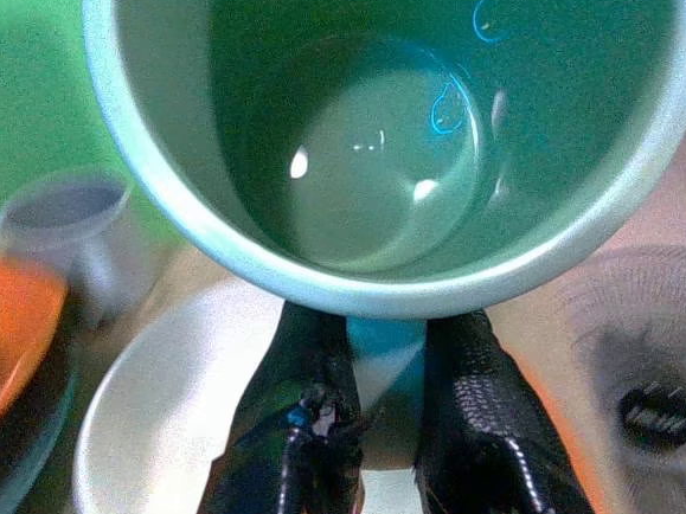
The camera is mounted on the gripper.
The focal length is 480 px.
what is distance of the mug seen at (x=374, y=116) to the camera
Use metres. 0.113 m.
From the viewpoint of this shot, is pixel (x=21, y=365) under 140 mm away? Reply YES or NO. NO.
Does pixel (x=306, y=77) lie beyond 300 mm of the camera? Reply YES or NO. NO.
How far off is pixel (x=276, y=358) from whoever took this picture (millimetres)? 68 mm.
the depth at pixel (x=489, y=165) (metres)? 0.108 m.
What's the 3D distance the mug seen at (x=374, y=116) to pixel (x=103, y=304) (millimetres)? 242 mm.
